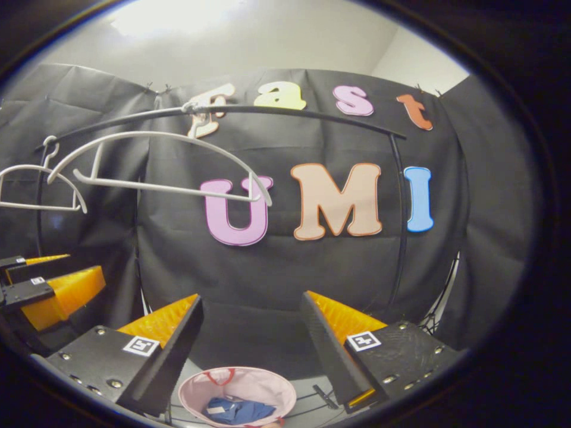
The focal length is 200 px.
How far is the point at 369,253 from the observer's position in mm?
659

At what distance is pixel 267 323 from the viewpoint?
2.101ft

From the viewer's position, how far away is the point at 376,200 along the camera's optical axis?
670 mm

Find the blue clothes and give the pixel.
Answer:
[239,410]

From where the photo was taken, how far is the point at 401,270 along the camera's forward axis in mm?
396

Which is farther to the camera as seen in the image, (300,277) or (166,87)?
(166,87)

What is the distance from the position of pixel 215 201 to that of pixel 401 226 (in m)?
0.642

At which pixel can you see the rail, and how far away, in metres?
[284,112], 0.318 metres

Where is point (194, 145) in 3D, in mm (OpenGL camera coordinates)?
(-393, 356, -722)

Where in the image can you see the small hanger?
(34, 187)

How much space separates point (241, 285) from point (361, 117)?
0.973m

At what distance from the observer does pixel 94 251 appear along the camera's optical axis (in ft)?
1.470

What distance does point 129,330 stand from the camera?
0.197 ft

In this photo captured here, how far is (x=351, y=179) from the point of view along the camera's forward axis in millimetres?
675

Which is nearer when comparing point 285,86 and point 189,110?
point 189,110

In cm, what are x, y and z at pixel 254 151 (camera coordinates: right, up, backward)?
(-11.5, 28.1, -70.1)

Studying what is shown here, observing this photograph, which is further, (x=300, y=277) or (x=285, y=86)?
(x=285, y=86)

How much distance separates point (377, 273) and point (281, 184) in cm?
54.1

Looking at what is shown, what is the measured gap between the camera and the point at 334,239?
670 millimetres

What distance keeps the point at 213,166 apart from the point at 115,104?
66.7cm

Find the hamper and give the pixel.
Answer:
(239, 385)
